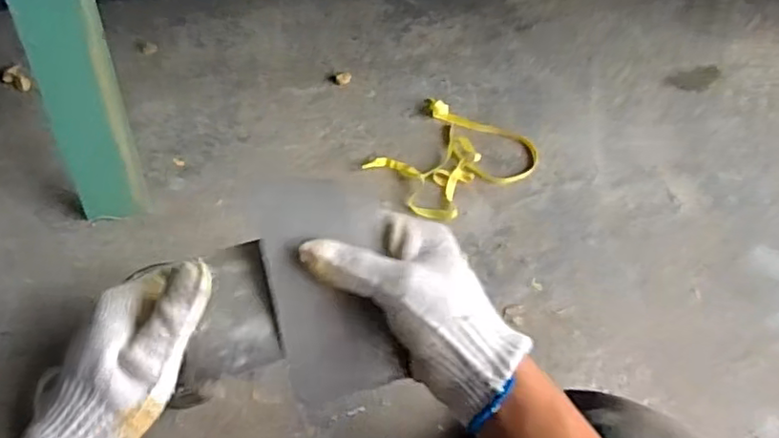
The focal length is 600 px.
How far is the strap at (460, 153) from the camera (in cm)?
106.7
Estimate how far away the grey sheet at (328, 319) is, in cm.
36.5
